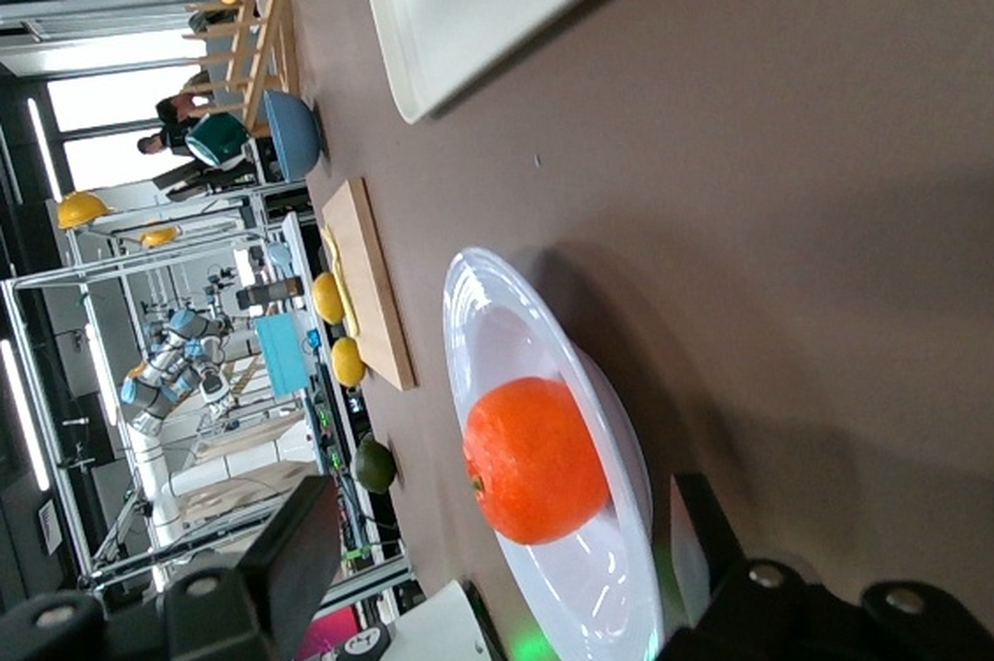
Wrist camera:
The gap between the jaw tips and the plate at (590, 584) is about 20.2 cm.
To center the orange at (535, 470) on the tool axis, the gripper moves 0.6 cm to the right and 4.8 cm down.
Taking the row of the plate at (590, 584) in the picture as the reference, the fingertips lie above it.
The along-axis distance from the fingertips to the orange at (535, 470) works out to 11.5 cm.
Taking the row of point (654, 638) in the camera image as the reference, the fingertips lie above it.
